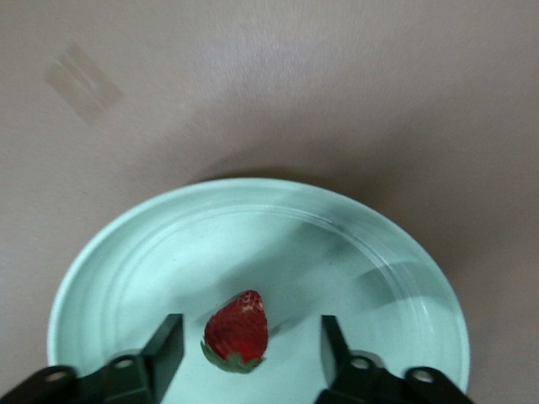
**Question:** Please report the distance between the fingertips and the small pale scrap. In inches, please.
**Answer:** 5.5 inches in a straight line.

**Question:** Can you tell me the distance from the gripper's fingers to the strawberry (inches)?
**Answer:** It measures 0.8 inches.

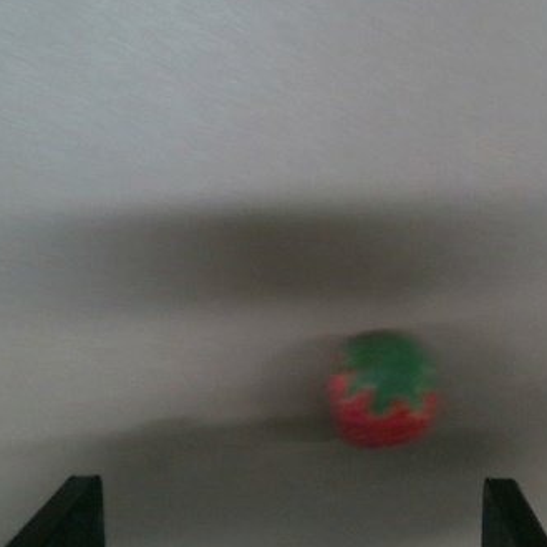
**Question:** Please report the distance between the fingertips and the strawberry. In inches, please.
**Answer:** 1.3 inches in a straight line.

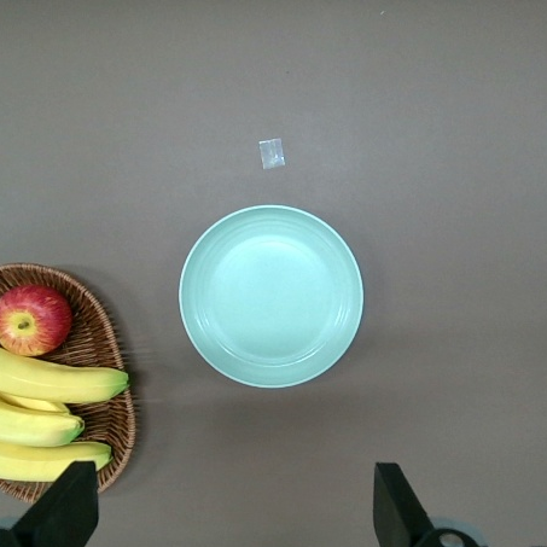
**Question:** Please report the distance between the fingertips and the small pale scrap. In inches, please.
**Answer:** 15.8 inches in a straight line.

